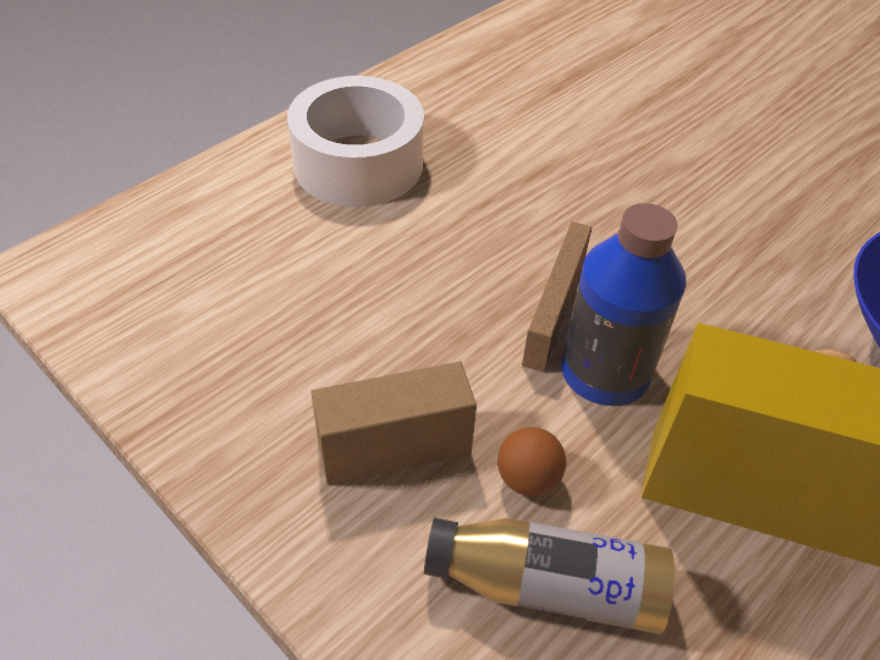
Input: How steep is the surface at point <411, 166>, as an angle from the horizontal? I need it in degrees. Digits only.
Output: 90
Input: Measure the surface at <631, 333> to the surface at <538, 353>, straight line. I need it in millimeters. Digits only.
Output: 76
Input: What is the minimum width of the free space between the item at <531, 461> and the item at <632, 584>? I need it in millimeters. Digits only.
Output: 23
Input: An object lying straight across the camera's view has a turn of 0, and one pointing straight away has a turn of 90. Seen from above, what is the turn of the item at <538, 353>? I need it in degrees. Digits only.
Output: 70
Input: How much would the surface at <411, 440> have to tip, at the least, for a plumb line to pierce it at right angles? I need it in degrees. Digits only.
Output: 90
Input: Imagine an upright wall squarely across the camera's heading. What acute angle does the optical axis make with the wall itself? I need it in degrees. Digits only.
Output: 40
